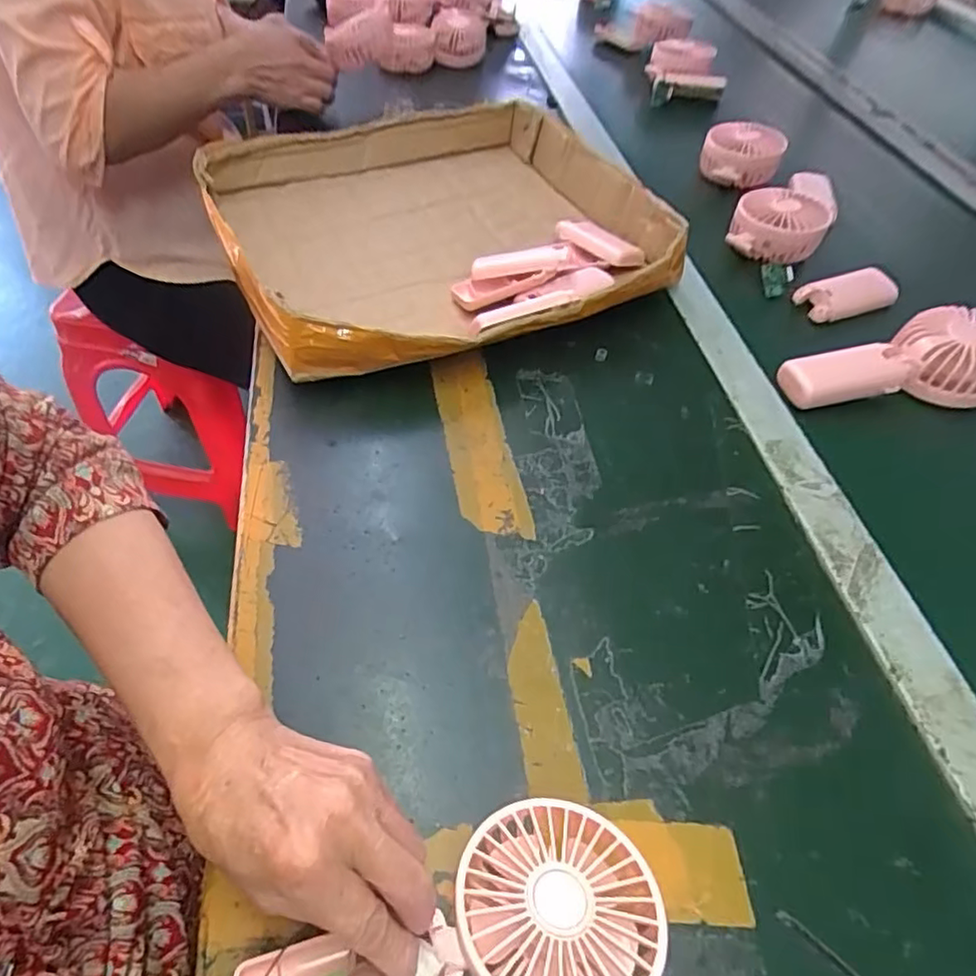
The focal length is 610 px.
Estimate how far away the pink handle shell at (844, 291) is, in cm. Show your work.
Endpoints: (794, 305), (891, 279)
Real span ≈ 9.6 cm
Span in pixels = √((891 - 794)² + (305 - 279)²) = 100 px
Distance from the camera = focal length × real span / span in pixels = 610 × 9.6 / 100 = 58.6 cm
